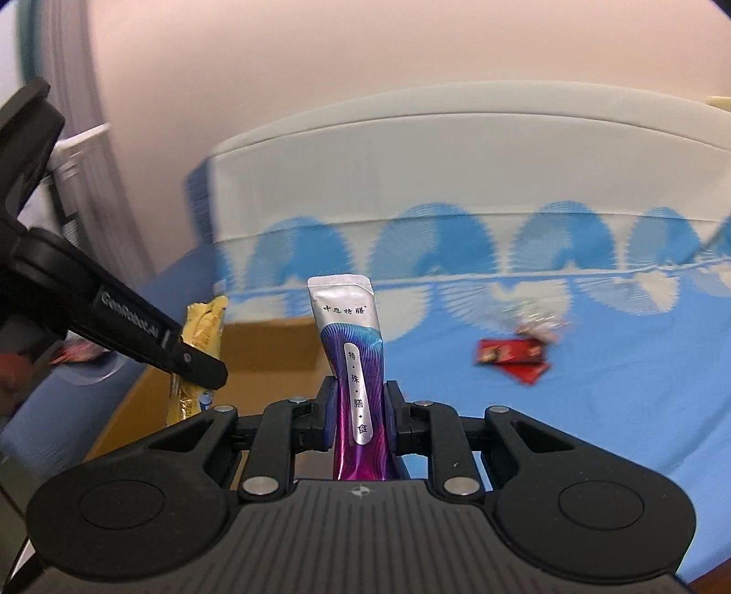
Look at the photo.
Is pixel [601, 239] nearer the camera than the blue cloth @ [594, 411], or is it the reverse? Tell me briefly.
The blue cloth @ [594, 411] is nearer the lens.

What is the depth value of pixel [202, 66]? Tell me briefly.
0.741 m, roughly.

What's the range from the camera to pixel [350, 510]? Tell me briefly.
Pixel [350, 510] sits about 0.051 m away.

